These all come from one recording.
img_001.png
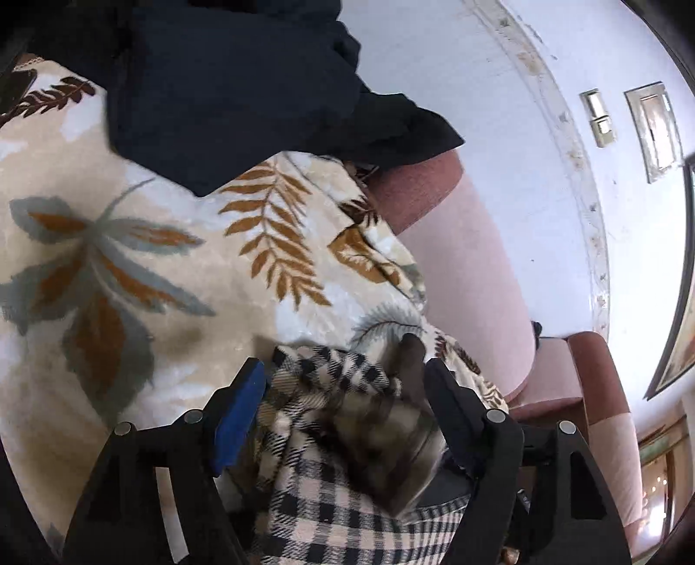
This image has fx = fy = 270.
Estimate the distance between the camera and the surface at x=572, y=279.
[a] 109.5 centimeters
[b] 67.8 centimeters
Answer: [b] 67.8 centimeters
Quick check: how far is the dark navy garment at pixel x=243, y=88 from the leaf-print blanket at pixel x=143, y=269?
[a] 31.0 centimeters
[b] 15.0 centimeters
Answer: [b] 15.0 centimeters
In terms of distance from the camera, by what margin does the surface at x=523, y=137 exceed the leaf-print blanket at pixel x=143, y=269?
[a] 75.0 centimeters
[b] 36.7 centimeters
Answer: [b] 36.7 centimeters
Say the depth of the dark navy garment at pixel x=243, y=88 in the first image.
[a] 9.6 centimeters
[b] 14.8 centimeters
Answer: [b] 14.8 centimeters
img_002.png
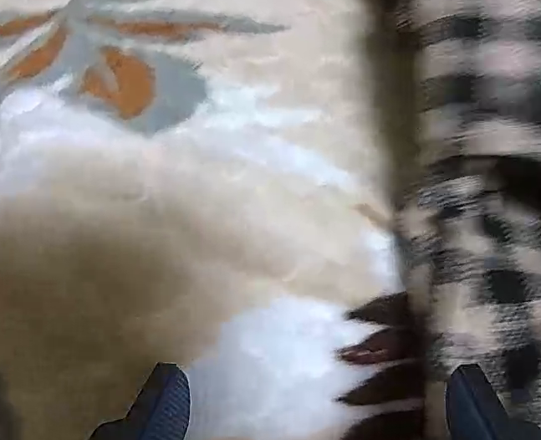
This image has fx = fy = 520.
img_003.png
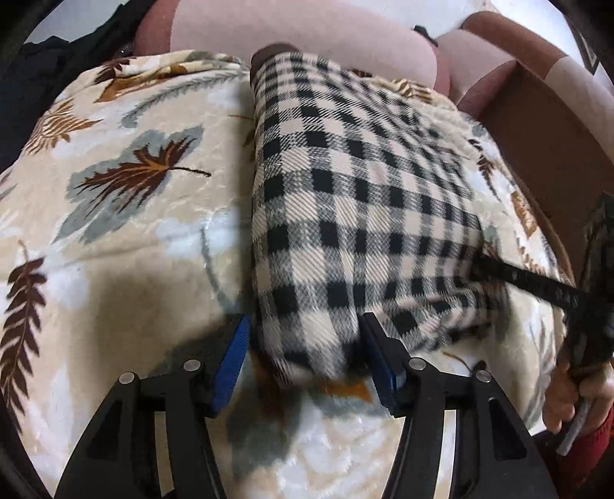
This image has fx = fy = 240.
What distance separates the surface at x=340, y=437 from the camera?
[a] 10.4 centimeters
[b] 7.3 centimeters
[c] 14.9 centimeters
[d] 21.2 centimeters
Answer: [a] 10.4 centimeters
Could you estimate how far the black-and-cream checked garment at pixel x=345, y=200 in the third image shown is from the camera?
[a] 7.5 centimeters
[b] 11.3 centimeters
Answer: [b] 11.3 centimeters
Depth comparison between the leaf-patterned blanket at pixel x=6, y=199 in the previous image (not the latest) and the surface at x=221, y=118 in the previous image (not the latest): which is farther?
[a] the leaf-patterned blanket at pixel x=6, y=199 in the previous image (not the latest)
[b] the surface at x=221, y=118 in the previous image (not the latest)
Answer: [b] the surface at x=221, y=118 in the previous image (not the latest)
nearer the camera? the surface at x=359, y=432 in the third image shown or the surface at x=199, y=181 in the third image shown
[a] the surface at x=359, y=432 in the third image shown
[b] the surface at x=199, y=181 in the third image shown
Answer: [a] the surface at x=359, y=432 in the third image shown
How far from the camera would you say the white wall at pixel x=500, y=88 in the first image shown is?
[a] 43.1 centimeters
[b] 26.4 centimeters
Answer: [a] 43.1 centimeters
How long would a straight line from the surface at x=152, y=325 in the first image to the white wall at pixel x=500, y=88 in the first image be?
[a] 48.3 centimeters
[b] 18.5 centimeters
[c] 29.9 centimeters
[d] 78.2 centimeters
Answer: [d] 78.2 centimeters
